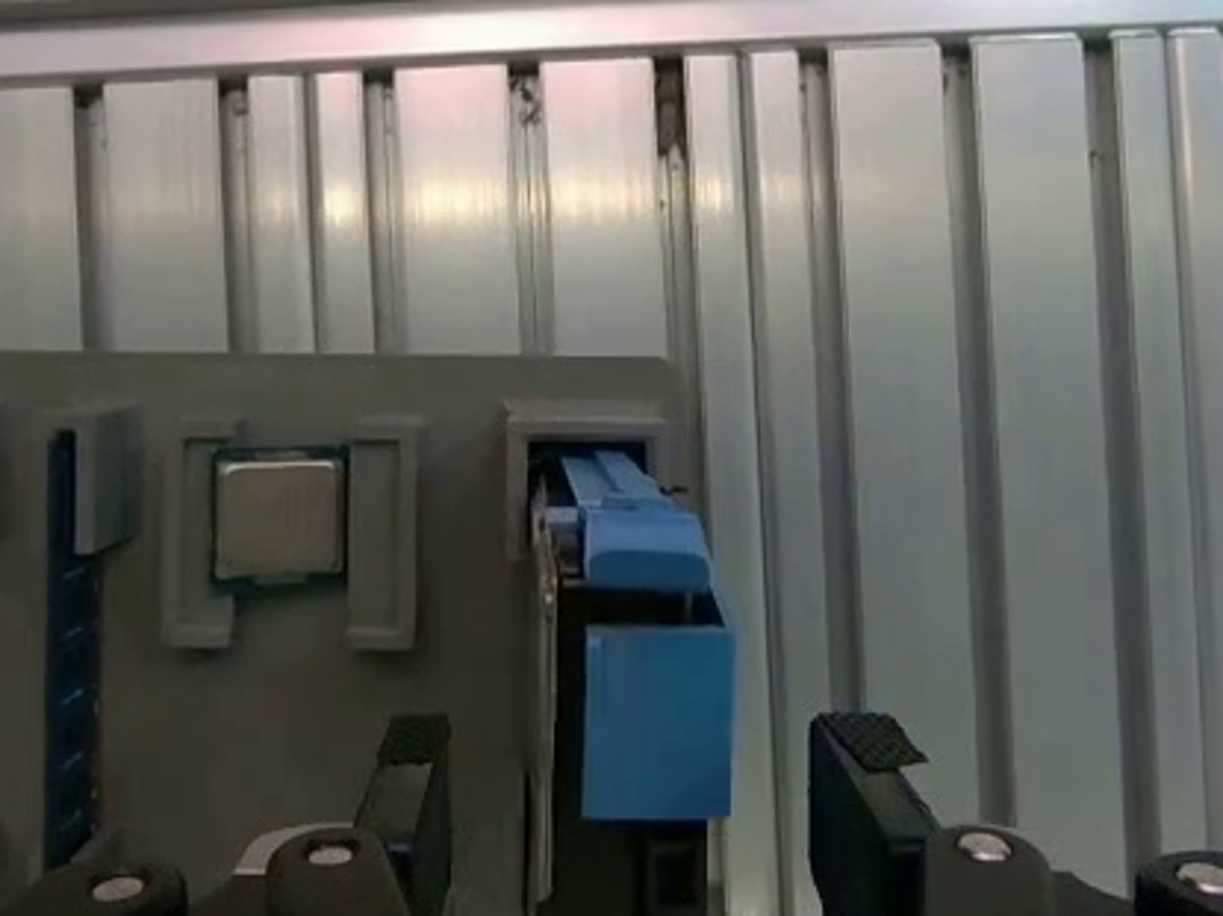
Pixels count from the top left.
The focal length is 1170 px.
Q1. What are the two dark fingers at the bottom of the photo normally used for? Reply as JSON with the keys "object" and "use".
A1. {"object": "gripper fingers", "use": "grasping and holding objects"}

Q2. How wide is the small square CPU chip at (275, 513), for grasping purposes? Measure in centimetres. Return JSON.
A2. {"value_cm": 3.3}

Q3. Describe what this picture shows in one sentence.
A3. A flat holder with computer parts in its slots, including a square processor chip, rests on a grooved metal surface.

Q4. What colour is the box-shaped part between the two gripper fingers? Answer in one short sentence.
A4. It is blue.

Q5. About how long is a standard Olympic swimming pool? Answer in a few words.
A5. 50 metres

